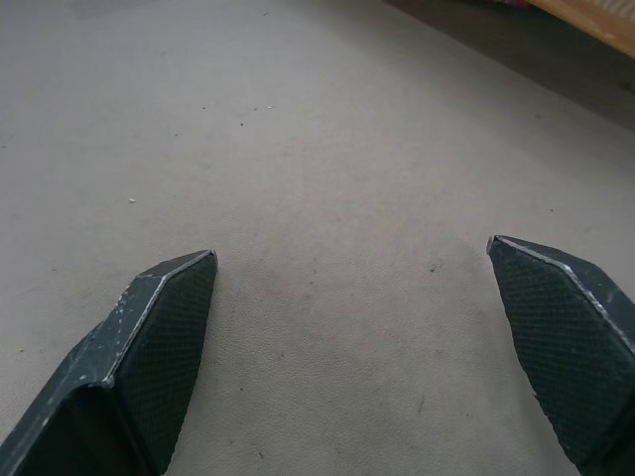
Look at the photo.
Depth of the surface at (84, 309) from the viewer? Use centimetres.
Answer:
about 10.2cm
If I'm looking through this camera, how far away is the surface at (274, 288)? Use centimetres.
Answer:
about 10.7cm
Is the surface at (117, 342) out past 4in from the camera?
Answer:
no
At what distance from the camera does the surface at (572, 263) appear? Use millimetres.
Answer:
about 74mm
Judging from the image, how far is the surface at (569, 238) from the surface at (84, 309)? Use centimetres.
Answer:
about 14.1cm
